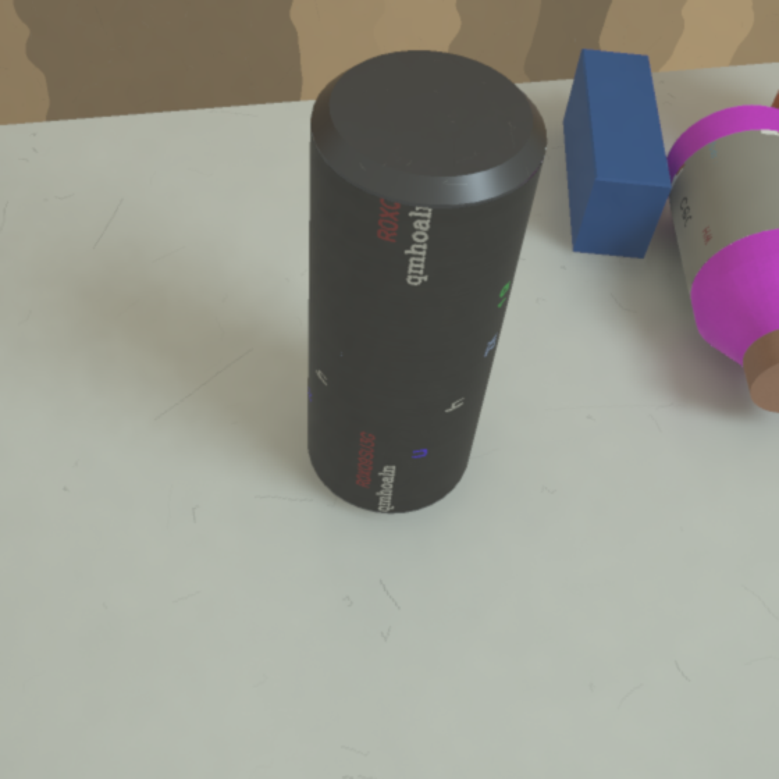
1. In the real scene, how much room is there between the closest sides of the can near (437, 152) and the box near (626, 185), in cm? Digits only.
9.5
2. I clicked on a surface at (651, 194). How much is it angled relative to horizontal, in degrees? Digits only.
90
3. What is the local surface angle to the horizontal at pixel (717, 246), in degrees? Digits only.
59
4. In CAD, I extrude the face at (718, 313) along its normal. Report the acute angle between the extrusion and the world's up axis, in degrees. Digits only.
86
